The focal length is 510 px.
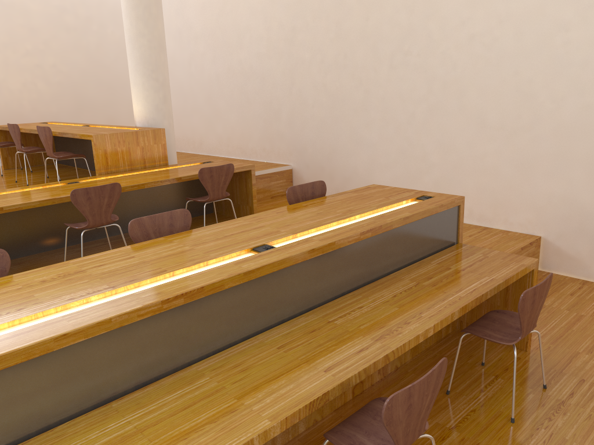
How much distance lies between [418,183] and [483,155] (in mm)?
766

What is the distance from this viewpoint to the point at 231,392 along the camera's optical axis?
1.86 meters

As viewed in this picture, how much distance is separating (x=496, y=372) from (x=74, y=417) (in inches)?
91.1

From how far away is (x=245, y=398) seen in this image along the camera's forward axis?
182cm

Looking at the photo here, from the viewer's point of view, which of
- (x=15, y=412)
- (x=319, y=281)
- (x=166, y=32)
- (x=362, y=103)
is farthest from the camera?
(x=166, y=32)

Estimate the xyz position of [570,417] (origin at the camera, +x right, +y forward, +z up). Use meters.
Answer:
(1.38, 2.60, -0.98)

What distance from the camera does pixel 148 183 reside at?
4.42m

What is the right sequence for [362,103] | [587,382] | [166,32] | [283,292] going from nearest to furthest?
[283,292], [587,382], [362,103], [166,32]

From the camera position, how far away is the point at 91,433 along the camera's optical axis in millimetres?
1667

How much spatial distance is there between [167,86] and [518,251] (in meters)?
4.01

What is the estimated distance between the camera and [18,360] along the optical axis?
1589 mm

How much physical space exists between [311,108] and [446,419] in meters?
4.34

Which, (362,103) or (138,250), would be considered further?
(362,103)

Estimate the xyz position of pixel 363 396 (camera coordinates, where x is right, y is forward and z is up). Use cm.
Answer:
(37, 283, -96)

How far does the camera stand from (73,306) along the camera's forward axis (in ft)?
6.32

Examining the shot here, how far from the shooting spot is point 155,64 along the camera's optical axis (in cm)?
557

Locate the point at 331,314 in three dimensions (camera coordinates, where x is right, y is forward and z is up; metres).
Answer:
(0.16, 2.46, -0.44)

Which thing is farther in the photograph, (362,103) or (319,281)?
(362,103)

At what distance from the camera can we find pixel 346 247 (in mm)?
2653

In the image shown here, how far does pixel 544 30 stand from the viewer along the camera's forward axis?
13.7 ft

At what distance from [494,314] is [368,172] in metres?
3.08

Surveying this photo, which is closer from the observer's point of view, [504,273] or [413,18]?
[504,273]

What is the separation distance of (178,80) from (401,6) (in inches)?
165
